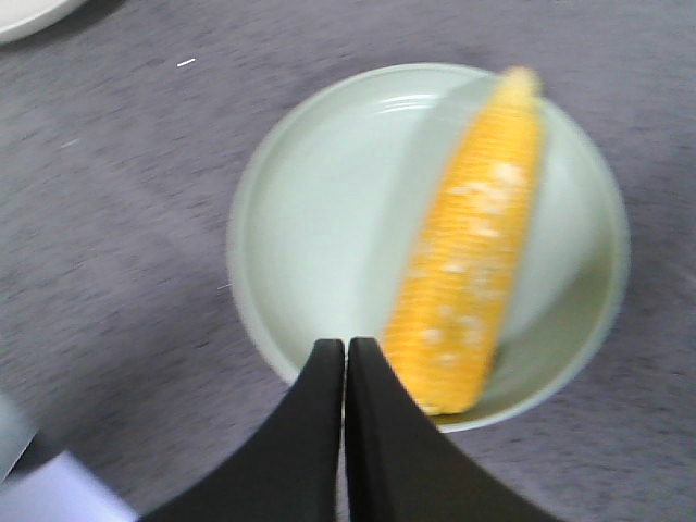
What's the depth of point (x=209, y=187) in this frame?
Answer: 12.0 inches.
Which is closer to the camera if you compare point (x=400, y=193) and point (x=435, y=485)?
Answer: Point (x=435, y=485).
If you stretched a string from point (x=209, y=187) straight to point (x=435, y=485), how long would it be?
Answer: 10.3 inches.
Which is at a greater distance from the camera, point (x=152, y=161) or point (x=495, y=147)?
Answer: Point (x=152, y=161).
